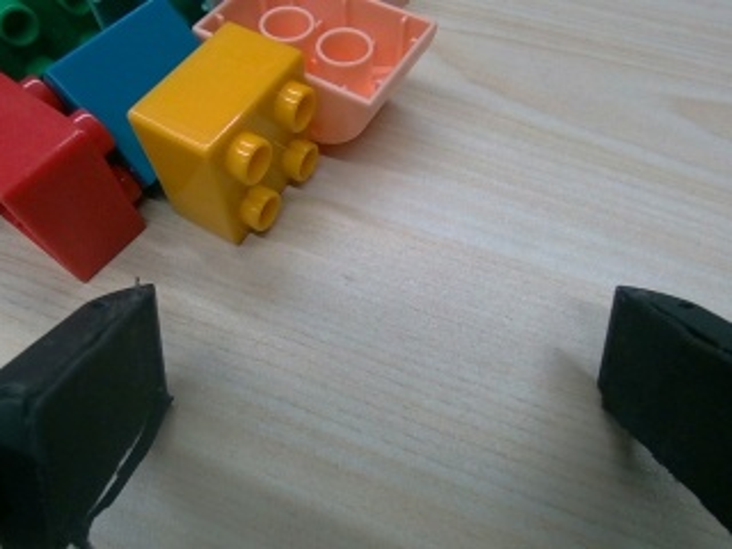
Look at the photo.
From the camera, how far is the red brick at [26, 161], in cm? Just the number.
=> 8.3
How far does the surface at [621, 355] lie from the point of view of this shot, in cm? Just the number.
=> 8.4
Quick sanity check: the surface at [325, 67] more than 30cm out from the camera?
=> No.
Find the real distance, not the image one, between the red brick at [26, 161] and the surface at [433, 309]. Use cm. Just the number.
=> 8.3
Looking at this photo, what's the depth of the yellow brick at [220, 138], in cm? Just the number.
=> 8.7
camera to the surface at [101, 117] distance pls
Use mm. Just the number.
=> 98
